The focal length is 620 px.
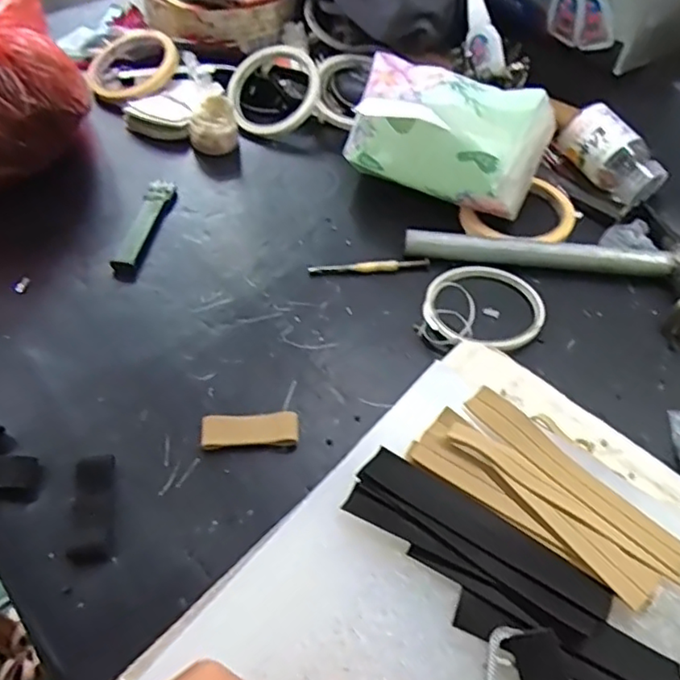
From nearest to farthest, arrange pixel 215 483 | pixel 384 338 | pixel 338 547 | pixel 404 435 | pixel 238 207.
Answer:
1. pixel 338 547
2. pixel 404 435
3. pixel 215 483
4. pixel 384 338
5. pixel 238 207

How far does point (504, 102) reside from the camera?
0.464 m

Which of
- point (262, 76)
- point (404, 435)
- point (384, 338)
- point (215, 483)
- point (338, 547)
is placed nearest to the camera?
point (338, 547)

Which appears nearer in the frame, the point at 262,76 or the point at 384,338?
the point at 384,338

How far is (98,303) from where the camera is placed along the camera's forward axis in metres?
0.466

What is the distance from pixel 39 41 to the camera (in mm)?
496

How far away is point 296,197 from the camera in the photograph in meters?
0.542

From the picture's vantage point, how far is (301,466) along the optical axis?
1.266 feet

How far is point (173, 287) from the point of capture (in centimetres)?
47.2

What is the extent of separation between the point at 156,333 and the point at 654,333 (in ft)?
1.199

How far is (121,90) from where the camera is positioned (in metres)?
0.614

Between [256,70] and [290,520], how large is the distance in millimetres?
467

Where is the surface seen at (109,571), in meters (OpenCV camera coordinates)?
(-0.125, 0.126, 0.339)

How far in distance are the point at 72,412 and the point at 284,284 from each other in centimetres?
17.7

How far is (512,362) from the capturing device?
406mm

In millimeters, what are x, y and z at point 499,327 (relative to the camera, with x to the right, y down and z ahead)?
(119, -9, 462)

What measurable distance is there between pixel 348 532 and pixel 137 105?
1.582 ft

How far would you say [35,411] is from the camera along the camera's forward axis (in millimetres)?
403

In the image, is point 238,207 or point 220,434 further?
point 238,207

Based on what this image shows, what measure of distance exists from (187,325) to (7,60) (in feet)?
0.822

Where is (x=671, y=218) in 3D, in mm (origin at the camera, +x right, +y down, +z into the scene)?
(280, -103, 526)

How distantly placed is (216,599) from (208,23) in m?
0.573

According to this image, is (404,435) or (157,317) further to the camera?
(157,317)
